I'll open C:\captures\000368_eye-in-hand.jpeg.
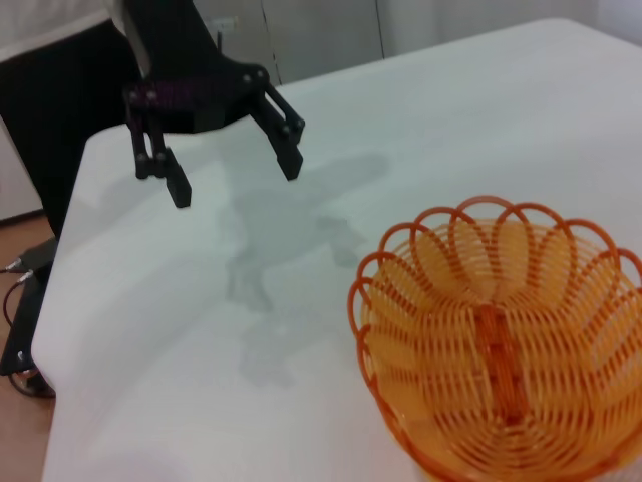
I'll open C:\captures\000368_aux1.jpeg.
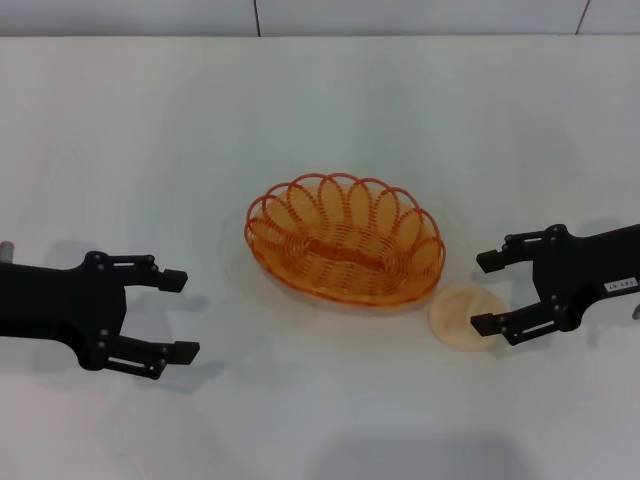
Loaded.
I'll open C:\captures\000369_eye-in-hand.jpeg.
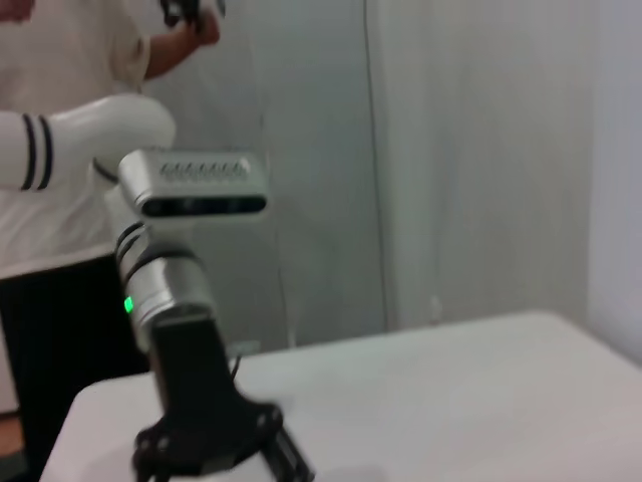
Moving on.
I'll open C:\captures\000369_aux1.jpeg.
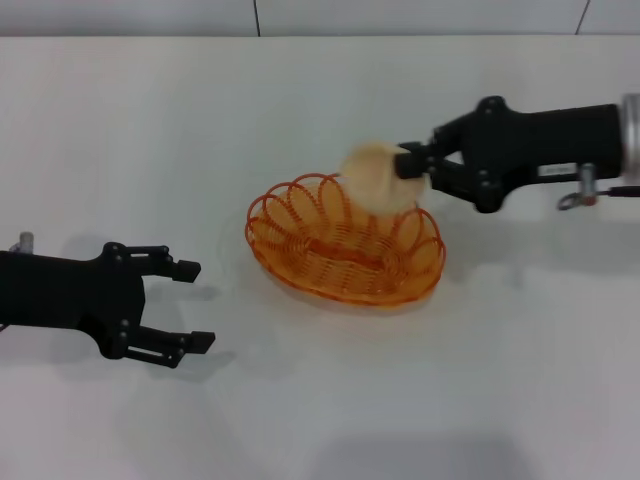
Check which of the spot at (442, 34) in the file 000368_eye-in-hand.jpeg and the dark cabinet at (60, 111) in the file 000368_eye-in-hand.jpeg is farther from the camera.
The spot at (442, 34) in the file 000368_eye-in-hand.jpeg
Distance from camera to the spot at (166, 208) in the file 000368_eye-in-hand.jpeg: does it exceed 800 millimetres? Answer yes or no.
No
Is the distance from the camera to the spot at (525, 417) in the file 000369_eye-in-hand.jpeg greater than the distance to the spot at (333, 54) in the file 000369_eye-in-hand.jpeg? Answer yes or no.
No
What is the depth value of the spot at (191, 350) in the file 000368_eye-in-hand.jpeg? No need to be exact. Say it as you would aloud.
Three hundred sixty-seven millimetres
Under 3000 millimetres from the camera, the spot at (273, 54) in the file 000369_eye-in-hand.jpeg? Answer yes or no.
Yes
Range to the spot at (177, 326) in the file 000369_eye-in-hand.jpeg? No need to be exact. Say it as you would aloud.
Three hundred eighty-nine millimetres
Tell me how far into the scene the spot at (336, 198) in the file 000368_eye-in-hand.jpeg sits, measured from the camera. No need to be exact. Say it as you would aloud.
Four hundred ninety-two millimetres
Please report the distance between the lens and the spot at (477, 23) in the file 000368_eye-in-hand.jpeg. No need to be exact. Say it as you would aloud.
One thousand two hundred thirty-four millimetres
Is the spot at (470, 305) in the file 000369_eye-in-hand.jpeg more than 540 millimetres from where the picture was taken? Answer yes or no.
Yes
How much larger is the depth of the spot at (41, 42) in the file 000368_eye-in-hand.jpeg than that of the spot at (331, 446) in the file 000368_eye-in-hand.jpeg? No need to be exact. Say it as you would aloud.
Eight hundred twenty-four millimetres
